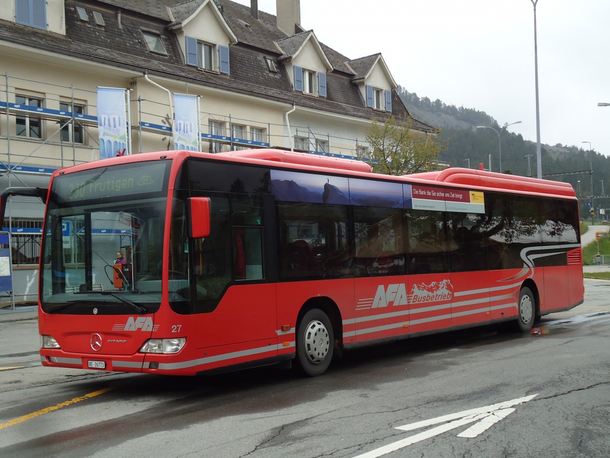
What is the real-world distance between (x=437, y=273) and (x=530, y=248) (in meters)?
3.63

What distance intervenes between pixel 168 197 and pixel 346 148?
28925 mm

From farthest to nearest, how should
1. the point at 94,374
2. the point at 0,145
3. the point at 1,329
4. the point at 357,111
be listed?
the point at 357,111
the point at 0,145
the point at 1,329
the point at 94,374

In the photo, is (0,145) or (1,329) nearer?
(1,329)

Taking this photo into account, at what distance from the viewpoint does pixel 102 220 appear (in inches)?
316

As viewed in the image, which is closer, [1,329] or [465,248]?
[465,248]

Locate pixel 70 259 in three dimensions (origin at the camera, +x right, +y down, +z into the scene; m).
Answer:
(-2.81, 0.37, 8.13)

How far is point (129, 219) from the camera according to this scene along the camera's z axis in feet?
25.4

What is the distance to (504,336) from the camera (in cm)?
1379

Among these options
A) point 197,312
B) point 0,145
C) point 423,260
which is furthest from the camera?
point 0,145

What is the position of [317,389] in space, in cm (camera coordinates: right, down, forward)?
(15, 196, 835)

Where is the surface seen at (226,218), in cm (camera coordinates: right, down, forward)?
(-94, -12, 811)

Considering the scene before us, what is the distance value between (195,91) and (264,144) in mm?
3932

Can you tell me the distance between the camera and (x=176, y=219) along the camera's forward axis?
7.50 m

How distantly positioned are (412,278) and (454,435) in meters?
5.35

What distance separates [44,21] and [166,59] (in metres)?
5.30

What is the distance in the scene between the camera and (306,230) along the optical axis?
9245mm

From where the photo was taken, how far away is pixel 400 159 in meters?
29.3

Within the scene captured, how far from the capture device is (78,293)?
803 cm

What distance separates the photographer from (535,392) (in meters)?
7.74

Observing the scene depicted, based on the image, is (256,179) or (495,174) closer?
(256,179)

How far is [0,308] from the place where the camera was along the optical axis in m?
21.2

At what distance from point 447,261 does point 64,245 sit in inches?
262
